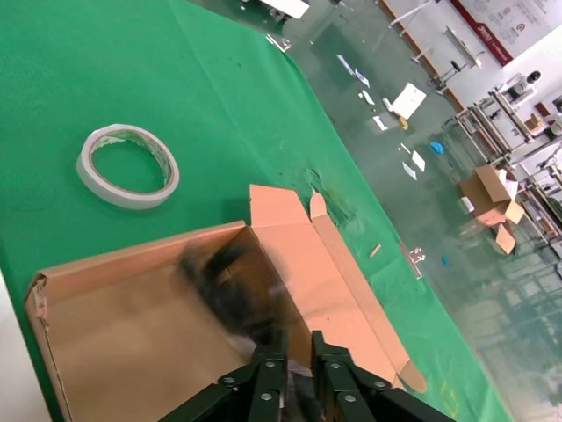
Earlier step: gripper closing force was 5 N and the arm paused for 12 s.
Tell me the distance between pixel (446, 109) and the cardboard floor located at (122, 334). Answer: 664.1 centimetres
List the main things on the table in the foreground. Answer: roll of tape, open box, green cloth
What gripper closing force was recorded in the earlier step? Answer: 5 N
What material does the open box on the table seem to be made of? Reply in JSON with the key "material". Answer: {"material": "cardboard"}
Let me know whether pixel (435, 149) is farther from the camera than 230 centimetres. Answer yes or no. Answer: yes
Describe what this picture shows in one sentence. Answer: A black gripper reaches over an open cardboard box with a blurry dark item in it, beside a roll of tape on a green-covered table in a cluttered room.
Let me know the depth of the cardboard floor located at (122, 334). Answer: 25.5 centimetres
